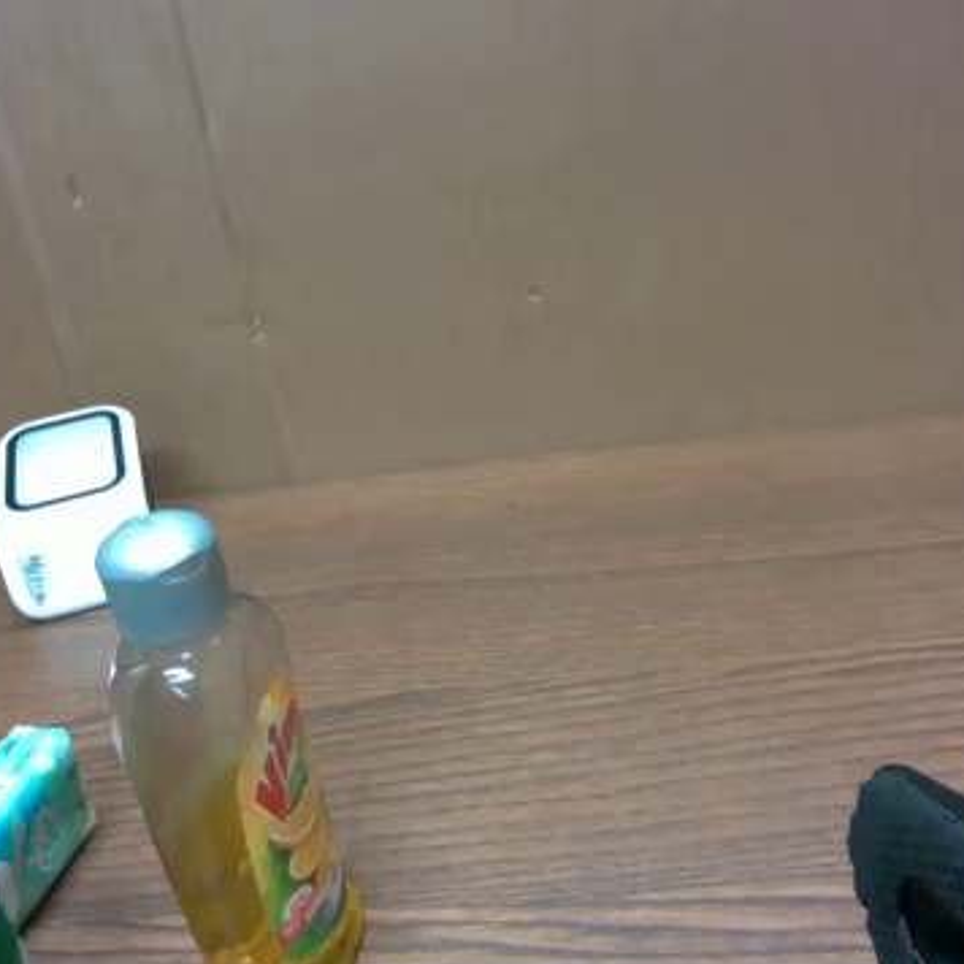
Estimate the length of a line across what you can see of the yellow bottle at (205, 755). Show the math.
True span ≈ 4.8 cm
Opposite edges: (131, 778), (302, 727)
Apparent span = √((302 - 131)² + (778 - 727)²) = 178 px
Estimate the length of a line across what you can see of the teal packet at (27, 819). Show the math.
True span ≈ 5.7 cm
Opposite edges: (3, 742), (49, 887)
Apparent span = √((49 - 3)² + (887 - 742)²) = 152 px
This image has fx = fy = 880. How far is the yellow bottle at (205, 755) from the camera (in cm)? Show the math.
Distance = focal length · true span / apparent span = 880 · 4.8 / 178 = 23.7 cm
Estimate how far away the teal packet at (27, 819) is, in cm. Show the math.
Distance = focal length · true span / apparent span = 880 · 5.7 / 152 = 33.0 cm
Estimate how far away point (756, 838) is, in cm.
31.0
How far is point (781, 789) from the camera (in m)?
0.329
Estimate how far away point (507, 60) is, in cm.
52.3
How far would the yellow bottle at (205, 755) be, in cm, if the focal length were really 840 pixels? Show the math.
Distance = focal length · true span / apparent span = 840 · 4.8 / 178 = 22.7 cm
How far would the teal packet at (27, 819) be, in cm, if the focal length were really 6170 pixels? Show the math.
Distance = focal length · true span / apparent span = 6170 · 5.7 / 152 = 231.4 cm
